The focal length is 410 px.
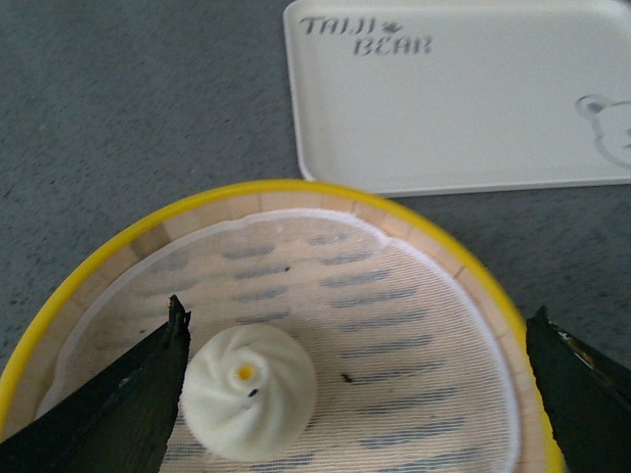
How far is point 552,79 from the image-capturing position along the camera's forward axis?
0.402 m

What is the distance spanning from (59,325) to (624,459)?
0.645 ft

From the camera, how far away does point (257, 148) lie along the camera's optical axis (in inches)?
12.50

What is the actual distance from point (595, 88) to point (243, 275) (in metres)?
0.392

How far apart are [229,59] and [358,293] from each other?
0.279m

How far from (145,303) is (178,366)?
130 mm

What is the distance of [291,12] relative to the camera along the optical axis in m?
0.430

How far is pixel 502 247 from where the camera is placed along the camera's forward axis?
28.0 cm

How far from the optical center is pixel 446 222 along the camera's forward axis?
289mm

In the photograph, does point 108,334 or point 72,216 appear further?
point 72,216

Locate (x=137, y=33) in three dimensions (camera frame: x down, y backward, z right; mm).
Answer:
(-206, -414, -180)

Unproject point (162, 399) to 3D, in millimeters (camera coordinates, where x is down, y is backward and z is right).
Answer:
(34, -85, -32)

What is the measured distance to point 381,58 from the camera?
15.78 inches

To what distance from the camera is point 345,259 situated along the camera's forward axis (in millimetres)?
233

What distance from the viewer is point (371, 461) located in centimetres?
17.7

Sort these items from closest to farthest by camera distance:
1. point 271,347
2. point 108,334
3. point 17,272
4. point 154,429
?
point 154,429, point 271,347, point 108,334, point 17,272

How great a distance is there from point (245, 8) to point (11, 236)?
33.0cm

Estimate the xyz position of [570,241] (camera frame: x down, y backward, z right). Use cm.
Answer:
(0.4, -28.7, 18.1)

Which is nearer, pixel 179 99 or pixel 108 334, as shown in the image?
pixel 108 334

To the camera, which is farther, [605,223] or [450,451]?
[605,223]

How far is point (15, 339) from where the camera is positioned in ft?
0.746

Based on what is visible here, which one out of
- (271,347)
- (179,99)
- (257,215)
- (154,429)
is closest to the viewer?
(154,429)

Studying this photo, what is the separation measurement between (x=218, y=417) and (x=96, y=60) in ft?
1.203
